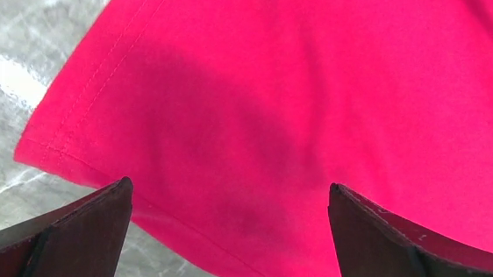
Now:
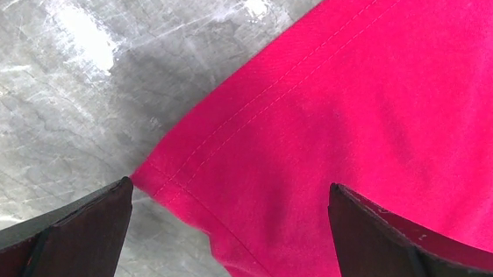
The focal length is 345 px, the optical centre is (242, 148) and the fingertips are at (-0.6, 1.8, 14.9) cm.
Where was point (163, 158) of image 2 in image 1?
[37, 129]
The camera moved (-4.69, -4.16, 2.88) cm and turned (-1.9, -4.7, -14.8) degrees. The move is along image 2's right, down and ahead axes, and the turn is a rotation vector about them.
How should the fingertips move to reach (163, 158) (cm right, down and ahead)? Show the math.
In image 1: (37, 129)
Lens distortion: small
With the camera's turn undone = (37, 129) rotated by (1.9, 4.7, 14.8) degrees = (85, 72)
Shift in y = 72 - 158 = -86 px
Pixels from centre = 72 - 148 = -76 px
Depth = (focal length * move down - pixels from centre * move ahead) / shift = (345 * (-4.16) - (-76) * 2.88) / (-86) = (-1435.2 - (-218.88)) / (-86) = -1216.32 / (-86) = 14.1 cm
Right of the camera = (x - centre x) * depth / focal length = (163 - 242) * 14.1 / 345 = -3.2 cm
Down from the camera = (y - centre y) * depth / focal length = (158 - 148) * 14.1 / 345 = 0.4 cm
Offset = (right, down, depth) - fingertips = (-3.2, 0.4, 14.1) - (-0.6, 1.8, 14.9) = (-2.6, -1.4, -0.8) cm
If I closed now, would that point be between the fingertips? maybe
